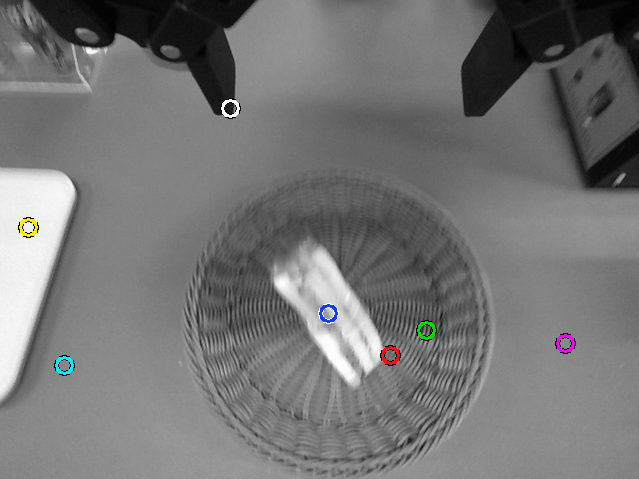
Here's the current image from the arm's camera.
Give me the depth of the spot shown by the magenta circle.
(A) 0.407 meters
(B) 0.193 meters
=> (A) 0.407 meters
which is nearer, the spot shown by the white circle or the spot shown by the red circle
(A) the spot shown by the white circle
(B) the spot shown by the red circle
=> (A) the spot shown by the white circle
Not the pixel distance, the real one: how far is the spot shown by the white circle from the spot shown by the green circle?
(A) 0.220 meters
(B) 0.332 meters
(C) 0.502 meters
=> (B) 0.332 meters
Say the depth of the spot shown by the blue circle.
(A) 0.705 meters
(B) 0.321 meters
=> (B) 0.321 meters
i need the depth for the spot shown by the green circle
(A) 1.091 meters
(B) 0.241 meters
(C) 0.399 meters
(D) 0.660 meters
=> (C) 0.399 meters
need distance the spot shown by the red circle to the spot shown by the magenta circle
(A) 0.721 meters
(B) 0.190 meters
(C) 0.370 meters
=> (B) 0.190 meters
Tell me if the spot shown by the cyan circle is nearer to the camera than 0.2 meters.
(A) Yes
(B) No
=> (B) No
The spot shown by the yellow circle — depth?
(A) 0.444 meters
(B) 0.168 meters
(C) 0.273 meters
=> (A) 0.444 meters
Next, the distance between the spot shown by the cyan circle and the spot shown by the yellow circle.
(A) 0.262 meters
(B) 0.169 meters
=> (B) 0.169 meters
